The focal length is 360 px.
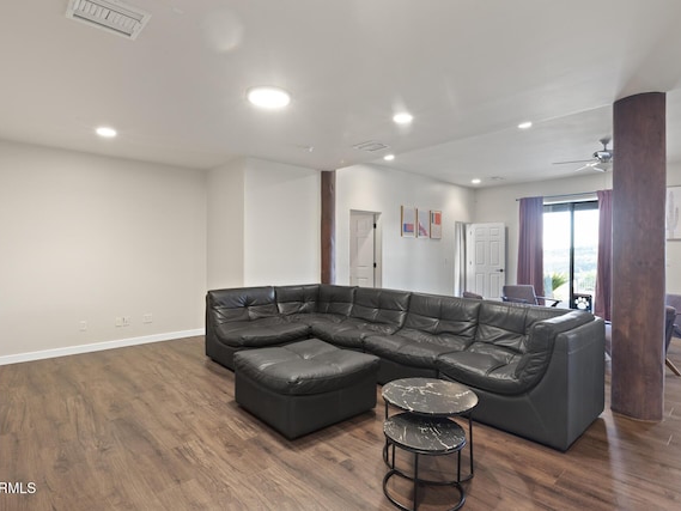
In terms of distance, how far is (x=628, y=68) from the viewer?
2.42 metres

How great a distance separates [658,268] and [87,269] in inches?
240

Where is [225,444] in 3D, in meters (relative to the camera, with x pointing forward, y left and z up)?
(2.45, 0.79, -1.30)

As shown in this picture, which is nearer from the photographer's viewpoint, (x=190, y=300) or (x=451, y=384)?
(x=451, y=384)

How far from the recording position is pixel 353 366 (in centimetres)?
275

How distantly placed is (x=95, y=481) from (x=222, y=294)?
2.46 metres

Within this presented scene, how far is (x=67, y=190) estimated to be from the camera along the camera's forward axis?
14.9 feet

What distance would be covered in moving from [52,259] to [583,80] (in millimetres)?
5841

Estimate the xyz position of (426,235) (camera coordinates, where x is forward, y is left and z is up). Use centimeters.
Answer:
(741, -177, 42)

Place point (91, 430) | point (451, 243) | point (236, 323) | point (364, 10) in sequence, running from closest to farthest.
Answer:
point (364, 10) → point (91, 430) → point (236, 323) → point (451, 243)

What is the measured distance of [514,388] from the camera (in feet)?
8.23

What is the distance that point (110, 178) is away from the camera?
4.87m

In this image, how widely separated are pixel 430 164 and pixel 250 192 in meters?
3.22

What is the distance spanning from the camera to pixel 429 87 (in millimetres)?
2744

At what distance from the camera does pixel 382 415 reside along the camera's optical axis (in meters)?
2.91

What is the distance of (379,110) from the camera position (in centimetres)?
321

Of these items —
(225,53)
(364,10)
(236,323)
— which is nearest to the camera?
(364,10)

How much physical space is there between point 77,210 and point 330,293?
3.53 metres

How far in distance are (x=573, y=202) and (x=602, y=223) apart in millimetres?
824

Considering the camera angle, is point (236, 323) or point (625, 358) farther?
point (236, 323)

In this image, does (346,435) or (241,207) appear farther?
(241,207)

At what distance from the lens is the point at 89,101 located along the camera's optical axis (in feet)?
9.69

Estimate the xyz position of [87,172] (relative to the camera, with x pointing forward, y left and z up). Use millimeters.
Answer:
(4690, 3367, 1100)
